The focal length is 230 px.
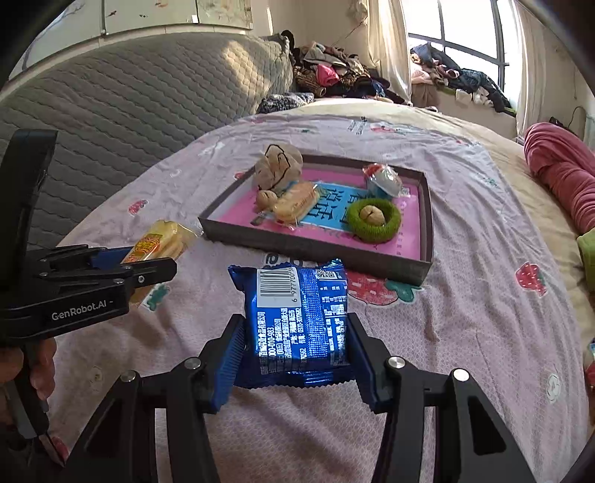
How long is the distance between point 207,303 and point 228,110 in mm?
1027

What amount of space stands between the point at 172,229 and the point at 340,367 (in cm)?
16.1

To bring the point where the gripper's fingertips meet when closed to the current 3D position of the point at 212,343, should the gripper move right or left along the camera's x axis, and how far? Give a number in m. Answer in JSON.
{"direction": "left", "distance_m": 0.035}

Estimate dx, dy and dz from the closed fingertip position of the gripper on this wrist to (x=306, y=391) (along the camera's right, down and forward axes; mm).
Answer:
(8, 63, 24)

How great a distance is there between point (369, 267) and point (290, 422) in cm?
16.9

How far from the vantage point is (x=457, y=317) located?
180mm

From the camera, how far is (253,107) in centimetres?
102.2

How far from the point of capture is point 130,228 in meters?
0.345

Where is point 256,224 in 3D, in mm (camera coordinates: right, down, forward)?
(-55, -50, 320)

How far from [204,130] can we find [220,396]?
3.324 feet

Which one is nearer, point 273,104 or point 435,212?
point 435,212

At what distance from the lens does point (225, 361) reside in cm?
7.8

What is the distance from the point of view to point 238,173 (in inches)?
17.73

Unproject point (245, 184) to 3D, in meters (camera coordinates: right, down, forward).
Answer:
(-0.089, -0.134, 0.385)

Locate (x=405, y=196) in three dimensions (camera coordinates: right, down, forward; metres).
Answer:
(0.179, -0.103, 0.332)

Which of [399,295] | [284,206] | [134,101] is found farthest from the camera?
[134,101]

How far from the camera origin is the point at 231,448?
11.9 cm

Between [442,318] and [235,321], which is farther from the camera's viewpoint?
[442,318]

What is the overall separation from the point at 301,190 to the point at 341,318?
0.249 m

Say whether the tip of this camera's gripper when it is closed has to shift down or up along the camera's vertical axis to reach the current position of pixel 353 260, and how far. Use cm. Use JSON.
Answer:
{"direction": "up", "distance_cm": 3.6}

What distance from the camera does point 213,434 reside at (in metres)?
0.127

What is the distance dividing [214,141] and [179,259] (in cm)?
53.9

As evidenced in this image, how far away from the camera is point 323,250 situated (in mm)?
246

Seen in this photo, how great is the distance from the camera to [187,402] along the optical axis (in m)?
0.053

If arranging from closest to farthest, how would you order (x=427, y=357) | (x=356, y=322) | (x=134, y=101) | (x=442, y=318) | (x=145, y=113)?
(x=356, y=322), (x=427, y=357), (x=442, y=318), (x=134, y=101), (x=145, y=113)

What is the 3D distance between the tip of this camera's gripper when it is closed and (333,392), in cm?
7.2

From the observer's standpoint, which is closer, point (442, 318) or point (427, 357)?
point (427, 357)
